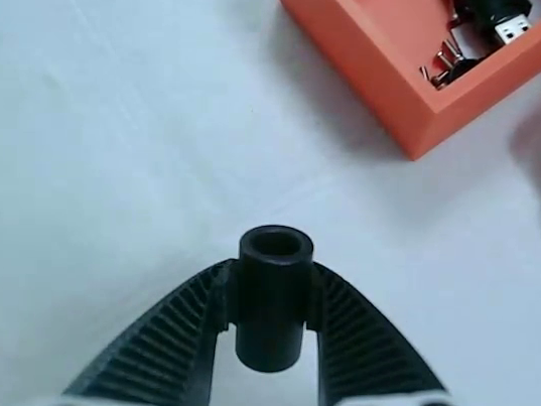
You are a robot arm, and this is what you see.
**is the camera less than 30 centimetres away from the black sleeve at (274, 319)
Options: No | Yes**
Yes

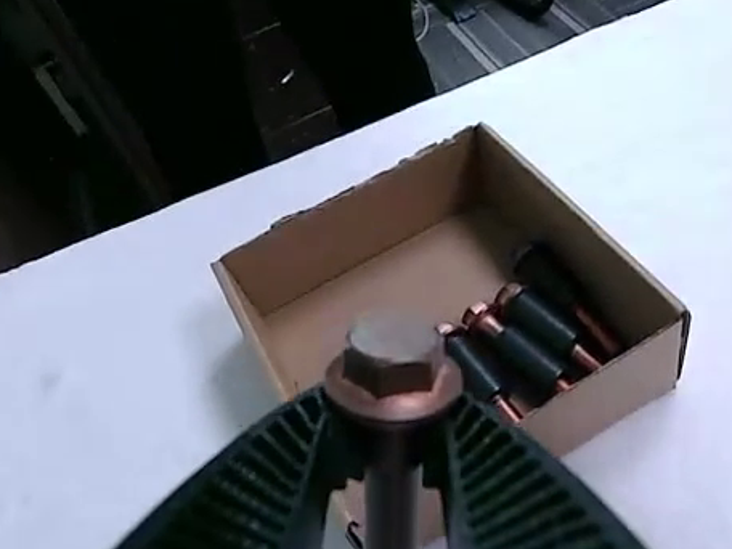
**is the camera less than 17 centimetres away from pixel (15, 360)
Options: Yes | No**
No

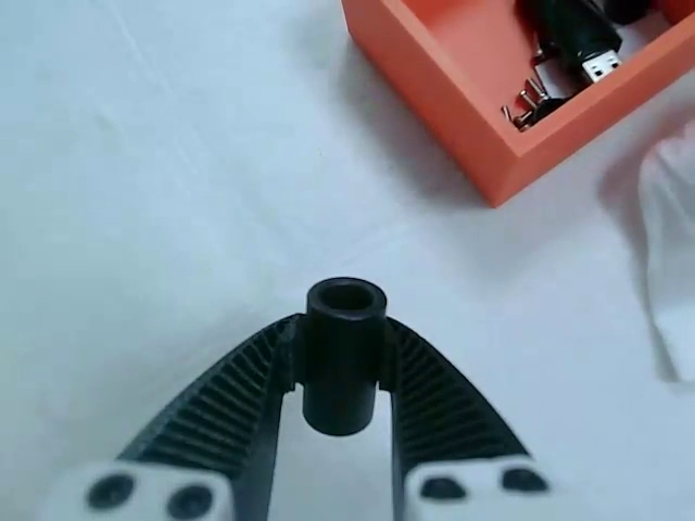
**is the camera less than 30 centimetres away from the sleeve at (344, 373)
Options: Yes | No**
Yes

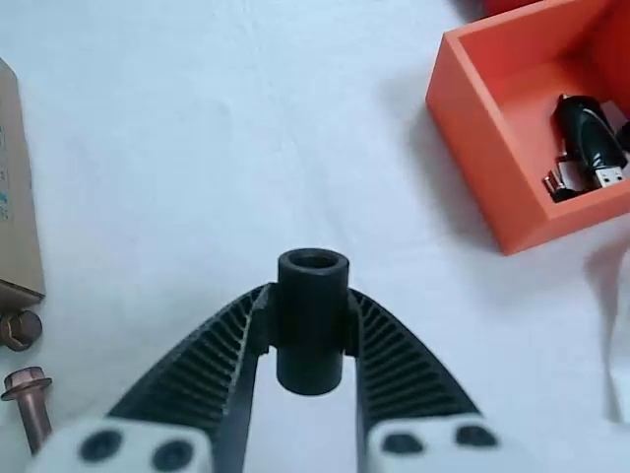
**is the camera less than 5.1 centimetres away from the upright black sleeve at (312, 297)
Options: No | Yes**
No

